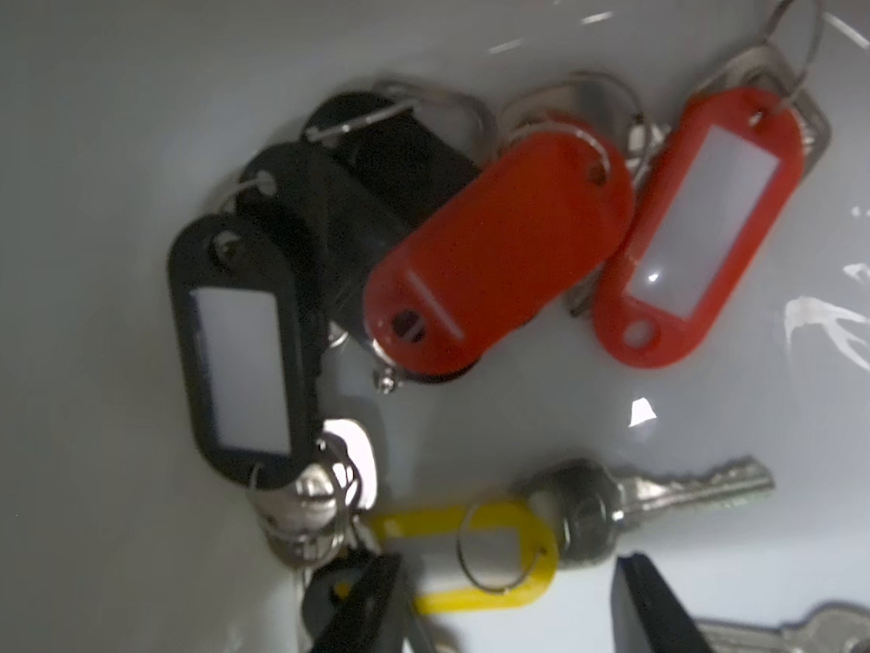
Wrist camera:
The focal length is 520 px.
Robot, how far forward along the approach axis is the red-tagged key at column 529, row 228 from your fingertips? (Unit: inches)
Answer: It's 0.7 in.
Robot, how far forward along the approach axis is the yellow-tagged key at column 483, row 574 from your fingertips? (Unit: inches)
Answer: It's 0.4 in.
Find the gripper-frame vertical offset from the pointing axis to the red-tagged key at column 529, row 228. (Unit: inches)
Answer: The gripper's vertical error to the red-tagged key at column 529, row 228, expressed in its own frame, is 2.3 in up.
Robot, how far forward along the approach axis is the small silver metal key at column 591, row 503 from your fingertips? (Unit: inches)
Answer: It's 0.6 in.
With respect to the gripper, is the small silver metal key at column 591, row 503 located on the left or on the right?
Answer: For the small silver metal key at column 591, row 503, it's right.
